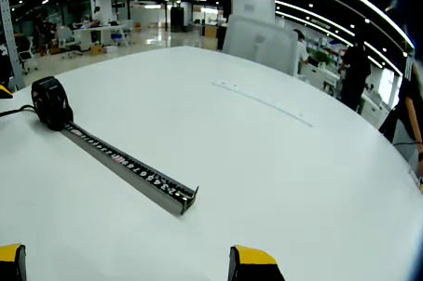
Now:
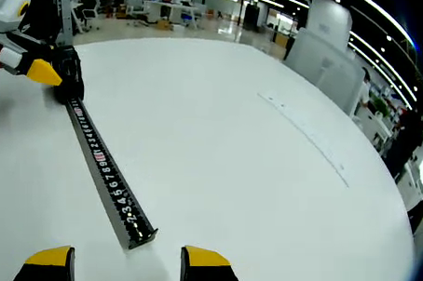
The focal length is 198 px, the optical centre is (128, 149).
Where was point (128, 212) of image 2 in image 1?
[166, 188]
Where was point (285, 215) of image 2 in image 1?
[272, 156]
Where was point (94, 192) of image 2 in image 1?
[127, 185]
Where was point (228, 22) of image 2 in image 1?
[156, 30]
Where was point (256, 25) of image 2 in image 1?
[183, 25]
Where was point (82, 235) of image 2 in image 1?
[137, 221]
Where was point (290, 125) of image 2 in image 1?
[246, 97]
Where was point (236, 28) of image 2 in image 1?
[164, 34]
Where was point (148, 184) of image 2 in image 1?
[166, 167]
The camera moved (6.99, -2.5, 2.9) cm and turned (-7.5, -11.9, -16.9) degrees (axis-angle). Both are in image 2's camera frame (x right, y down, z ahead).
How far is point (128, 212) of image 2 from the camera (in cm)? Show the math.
In image 1: (166, 188)
Lens distortion: small
With the camera's turn undone = (166, 188) rotated by (7.5, 11.9, 16.9) degrees = (199, 179)
Disparity in x = 199 − 128 = 71 px
Pixels from centre = 199 − 128 = 71 px
Depth = (focal length × move right − pixels from centre × move ahead) / disparity = (198 × 6.99 − 71 × 2.9) / 71 = (1384.02 − 205.9) / 71 = 1178.12 / 71 = 16.6 cm
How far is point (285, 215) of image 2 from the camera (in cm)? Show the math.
In image 1: (272, 156)
Lens distortion: too large to triangulate
Depth ≈ 16.7 cm
